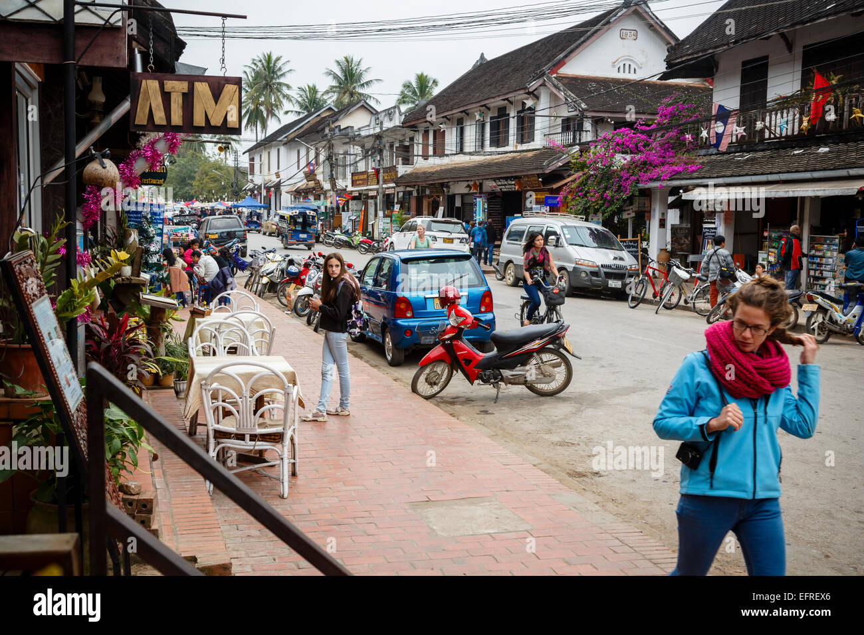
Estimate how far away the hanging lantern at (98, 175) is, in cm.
616.0
